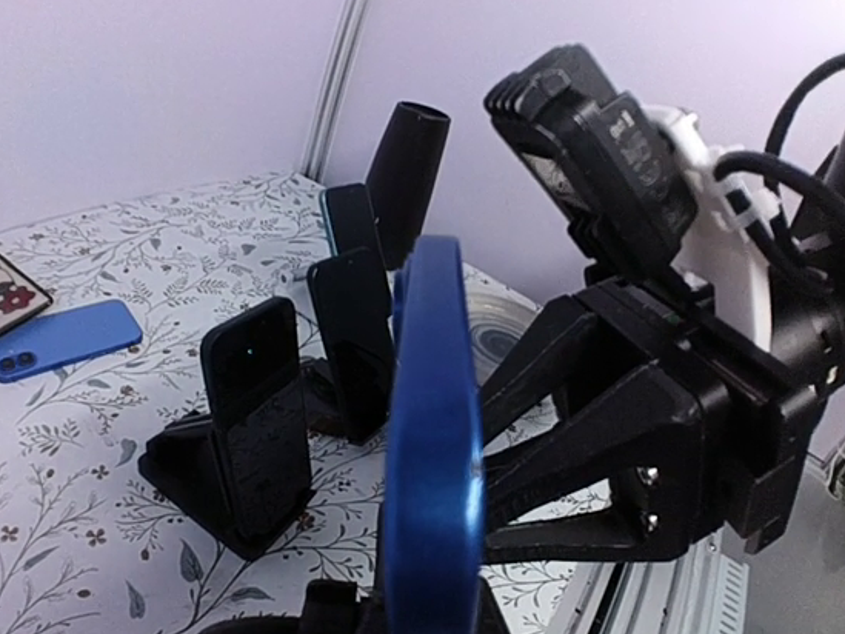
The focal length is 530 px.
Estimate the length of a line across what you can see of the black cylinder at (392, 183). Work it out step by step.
Actual size: about 8.6 cm
Endpoints: (367, 176), (432, 194)
Size in pixels = sqrt((432 - 367)^2 + (194 - 176)^2) = 67 px
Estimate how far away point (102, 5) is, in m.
0.448
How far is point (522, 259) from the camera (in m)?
0.803
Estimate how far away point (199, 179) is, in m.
0.738
